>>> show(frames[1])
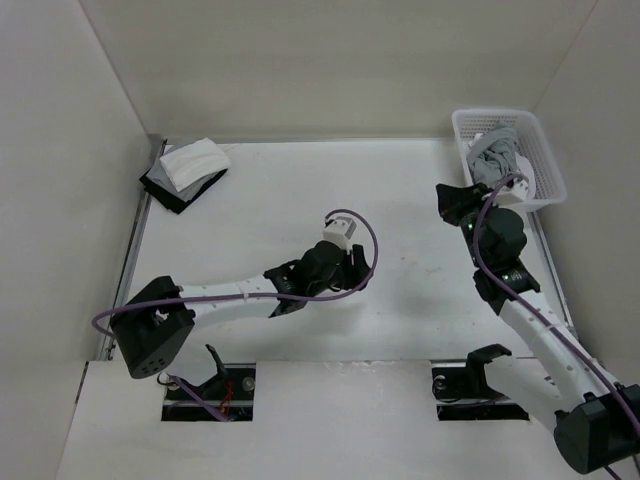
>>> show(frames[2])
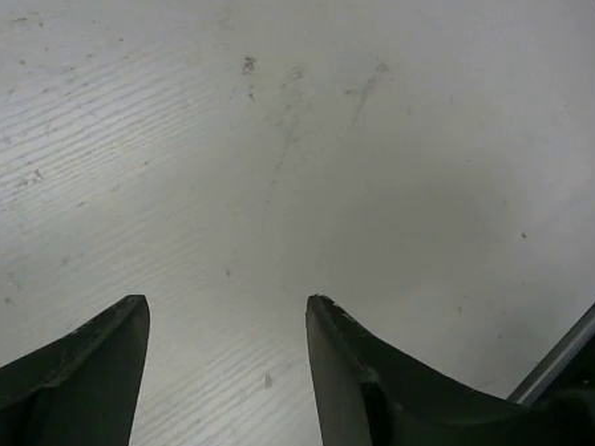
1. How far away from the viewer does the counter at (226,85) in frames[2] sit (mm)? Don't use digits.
two hundred seventy-nine millimetres
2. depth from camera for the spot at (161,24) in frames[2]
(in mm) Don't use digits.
two hundred sixty-three millimetres
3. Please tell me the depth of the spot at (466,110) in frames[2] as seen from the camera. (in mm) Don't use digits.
three hundred eighty-three millimetres
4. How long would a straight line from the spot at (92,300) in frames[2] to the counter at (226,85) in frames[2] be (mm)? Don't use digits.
one hundred thirty-three millimetres
